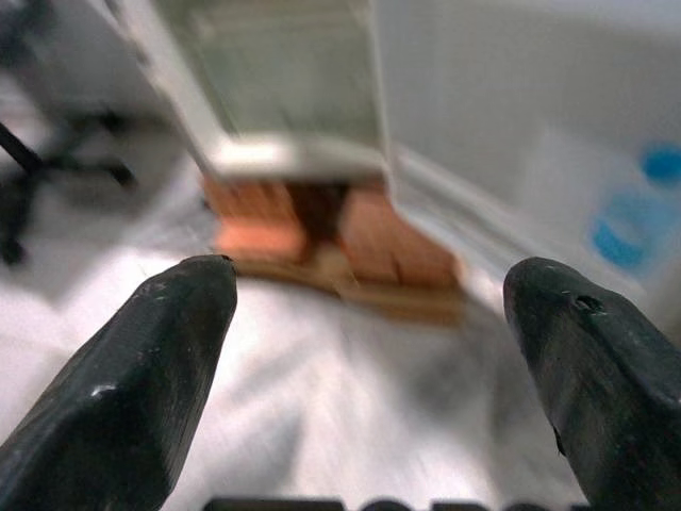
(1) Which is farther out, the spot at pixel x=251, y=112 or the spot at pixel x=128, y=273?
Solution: The spot at pixel x=128, y=273.
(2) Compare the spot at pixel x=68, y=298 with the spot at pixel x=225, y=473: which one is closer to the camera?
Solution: The spot at pixel x=225, y=473.
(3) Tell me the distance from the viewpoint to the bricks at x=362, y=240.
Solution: 75.3 cm.
